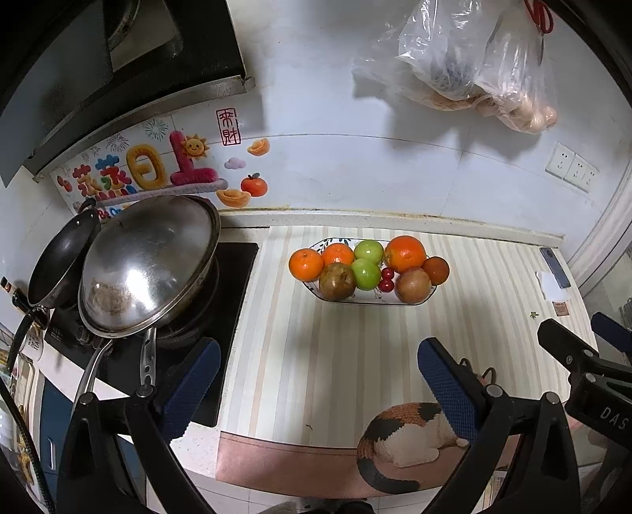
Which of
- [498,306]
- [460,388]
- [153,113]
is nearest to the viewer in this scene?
[460,388]

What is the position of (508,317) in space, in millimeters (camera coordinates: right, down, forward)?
(436, 111, 416)

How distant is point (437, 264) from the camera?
0.415 metres

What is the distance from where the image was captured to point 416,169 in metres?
0.451

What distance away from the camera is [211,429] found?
312 millimetres

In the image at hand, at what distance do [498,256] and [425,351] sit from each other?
0.610m

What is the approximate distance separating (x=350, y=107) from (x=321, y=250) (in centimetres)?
29.8

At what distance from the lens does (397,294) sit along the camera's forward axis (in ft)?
1.402

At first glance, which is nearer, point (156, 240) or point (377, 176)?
point (156, 240)

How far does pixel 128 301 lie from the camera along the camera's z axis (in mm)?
264

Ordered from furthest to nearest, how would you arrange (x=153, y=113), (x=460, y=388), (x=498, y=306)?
(x=498, y=306)
(x=153, y=113)
(x=460, y=388)

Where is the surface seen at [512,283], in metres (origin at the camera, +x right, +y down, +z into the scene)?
(0.498, 0.038, 0.468)

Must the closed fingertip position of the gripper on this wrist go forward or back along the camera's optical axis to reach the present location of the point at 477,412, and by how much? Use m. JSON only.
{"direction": "back", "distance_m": 0.073}

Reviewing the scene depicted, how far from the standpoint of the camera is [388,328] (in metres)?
0.424

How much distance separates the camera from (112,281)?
0.858 ft

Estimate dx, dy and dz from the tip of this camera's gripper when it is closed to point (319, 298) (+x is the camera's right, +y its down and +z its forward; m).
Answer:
(0.004, 0.024, 0.338)

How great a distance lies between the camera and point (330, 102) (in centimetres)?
35.6

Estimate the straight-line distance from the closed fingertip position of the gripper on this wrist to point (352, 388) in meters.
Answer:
0.288

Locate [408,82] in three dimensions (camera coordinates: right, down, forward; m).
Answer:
(0.139, -0.285, 0.271)

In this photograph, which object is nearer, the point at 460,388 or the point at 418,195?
the point at 460,388

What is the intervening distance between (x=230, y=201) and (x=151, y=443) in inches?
22.80

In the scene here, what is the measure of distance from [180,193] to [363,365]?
22.80 inches

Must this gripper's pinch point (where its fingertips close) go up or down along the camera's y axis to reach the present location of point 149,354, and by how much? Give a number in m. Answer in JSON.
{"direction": "down", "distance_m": 0.064}

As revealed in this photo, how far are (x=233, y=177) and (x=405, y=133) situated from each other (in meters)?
0.377

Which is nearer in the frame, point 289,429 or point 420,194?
point 289,429

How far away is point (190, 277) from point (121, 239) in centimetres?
14.9

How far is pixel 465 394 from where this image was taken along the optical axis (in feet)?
0.218
